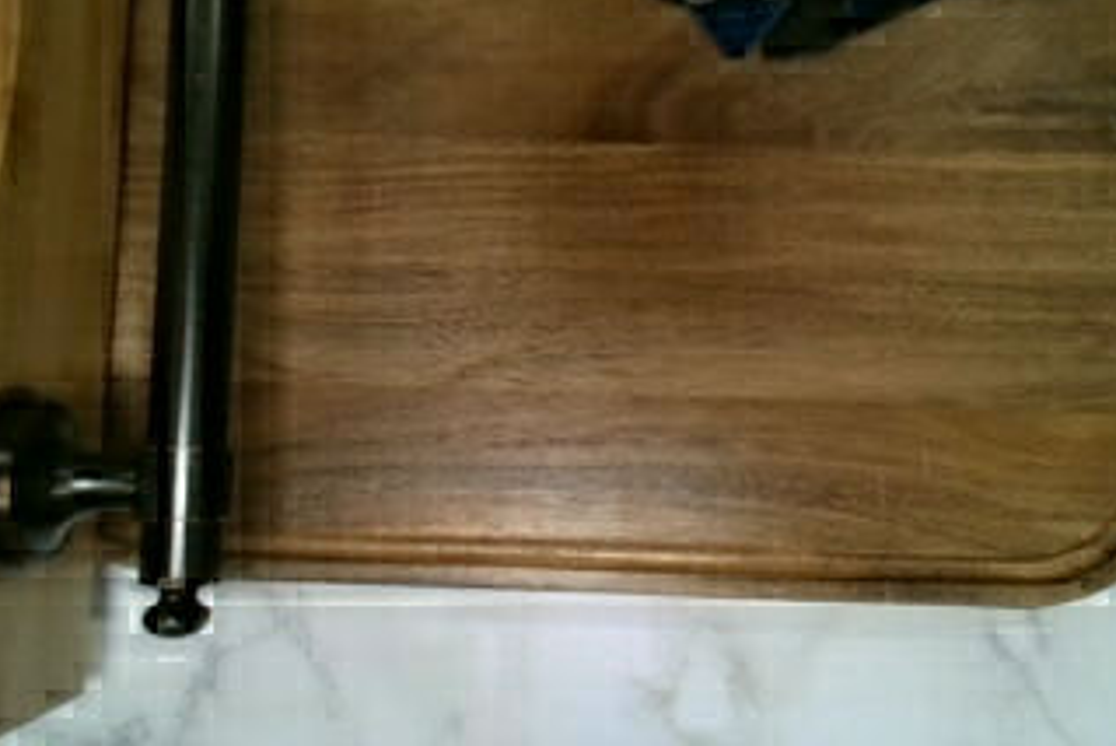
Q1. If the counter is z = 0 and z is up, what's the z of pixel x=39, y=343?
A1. 66 mm

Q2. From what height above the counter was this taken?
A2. 371 mm

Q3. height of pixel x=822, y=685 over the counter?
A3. 0 mm

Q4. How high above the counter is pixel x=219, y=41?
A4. 77 mm

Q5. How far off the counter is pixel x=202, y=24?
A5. 79 mm

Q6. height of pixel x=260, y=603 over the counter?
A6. 0 mm

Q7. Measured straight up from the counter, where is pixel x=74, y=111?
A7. 52 mm

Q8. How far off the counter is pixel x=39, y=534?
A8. 91 mm

